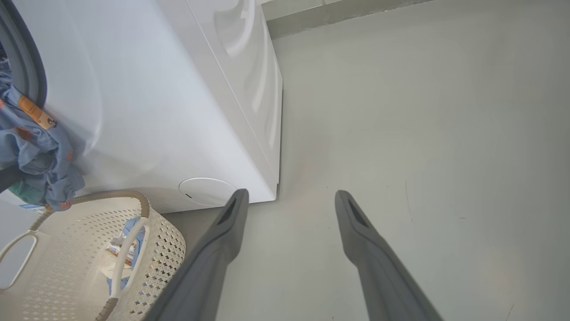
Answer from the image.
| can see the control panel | N |
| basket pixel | [147, 249] |
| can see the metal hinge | N |
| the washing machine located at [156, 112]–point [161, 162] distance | 3.9 inches |
